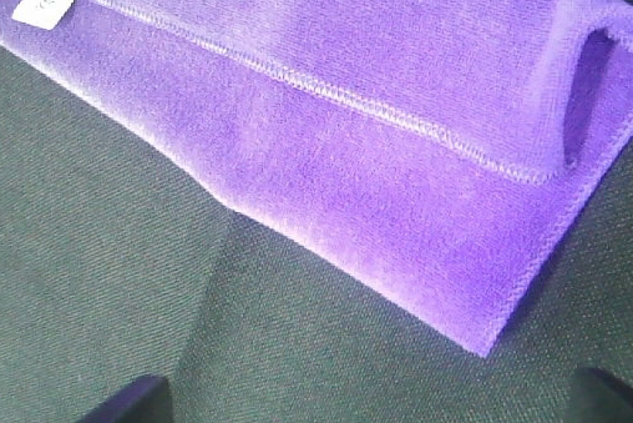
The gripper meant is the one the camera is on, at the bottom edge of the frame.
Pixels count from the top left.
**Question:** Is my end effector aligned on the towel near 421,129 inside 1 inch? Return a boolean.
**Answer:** false

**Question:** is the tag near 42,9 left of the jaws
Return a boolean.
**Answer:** true

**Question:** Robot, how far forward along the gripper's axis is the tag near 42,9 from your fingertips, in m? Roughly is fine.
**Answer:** 0.21 meters

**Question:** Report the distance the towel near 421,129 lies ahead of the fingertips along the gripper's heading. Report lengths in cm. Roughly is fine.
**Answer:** 12 centimeters

